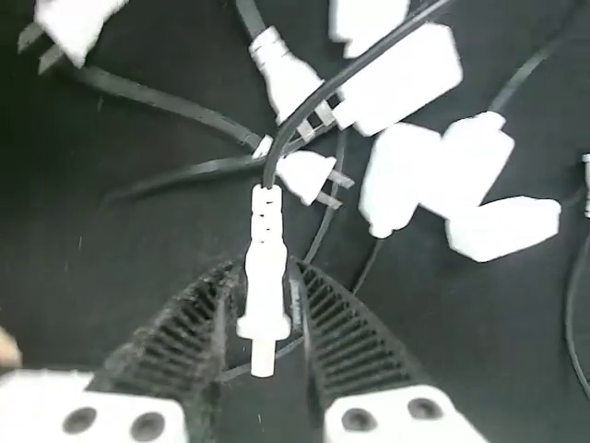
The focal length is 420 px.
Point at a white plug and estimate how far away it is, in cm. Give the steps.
Position in the image: (265, 323)
Edge pixels: (263, 188), (263, 377)
Apparent size = 377 - 188 = 189 px
Real size ≈ 5.8 cm
Distance from the camera = focal length * real size / apparent size = 420 * 5.8 / 189 = 12.9 cm
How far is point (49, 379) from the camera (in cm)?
22.6
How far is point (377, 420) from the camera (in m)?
0.074
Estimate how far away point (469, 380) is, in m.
0.273
